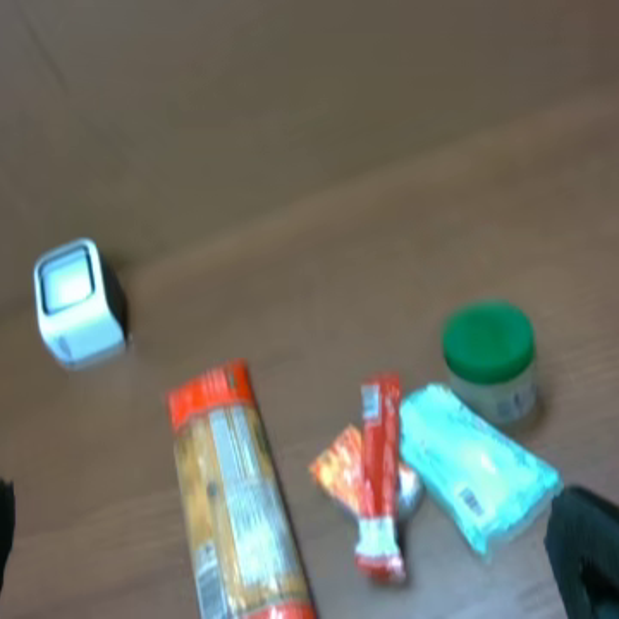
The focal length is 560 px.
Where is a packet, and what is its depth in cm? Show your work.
Location: (492, 484)
Opposite edges: (432, 494), (498, 432)
Span in the image = √((498 - 432)² + (494 - 432)²) = 91 px
Physical span ≈ 6.8 cm
Depth = focal length × physical span / span in the image = 560 × 6.8 / 91 = 41.8 cm
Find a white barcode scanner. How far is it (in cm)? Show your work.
Location: (79, 294)
Opposite edges: (55, 250), (100, 358)
Span in the image = √((100 - 55)² + (358 - 250)²) = 117 px
Physical span ≈ 15.0 cm
Depth = focal length × physical span / span in the image = 560 × 15.0 / 117 = 71.8 cm
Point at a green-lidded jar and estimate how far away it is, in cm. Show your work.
Location: (489, 349)
Opposite edges: (485, 301), (494, 421)
Span in the image = √((494 - 485)² + (421 - 301)²) = 120 px
Physical span ≈ 9.2 cm
Depth = focal length × physical span / span in the image = 560 × 9.2 / 120 = 42.9 cm
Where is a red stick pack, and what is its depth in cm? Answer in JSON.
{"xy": [379, 556], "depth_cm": 37.9}
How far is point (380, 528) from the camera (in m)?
0.389
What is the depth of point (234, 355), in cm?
60.7
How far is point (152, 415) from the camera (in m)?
0.587
